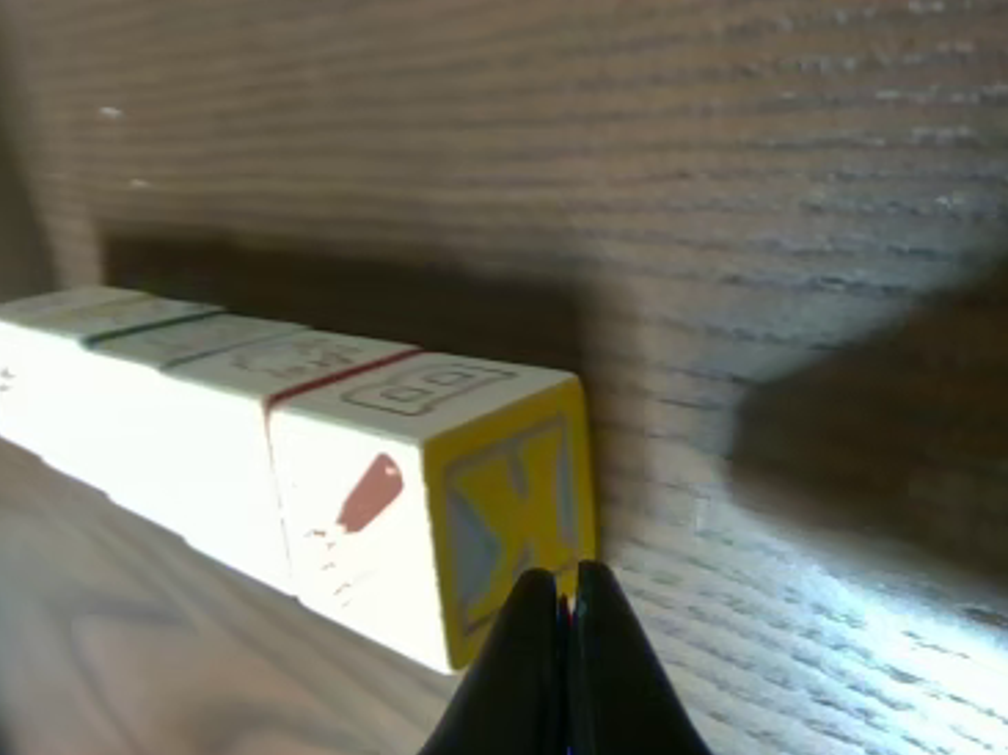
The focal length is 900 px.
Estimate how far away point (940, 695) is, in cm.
9.5
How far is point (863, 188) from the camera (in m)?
0.089
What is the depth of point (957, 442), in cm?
8.8
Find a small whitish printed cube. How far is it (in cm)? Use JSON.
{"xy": [431, 453], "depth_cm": 9.9}
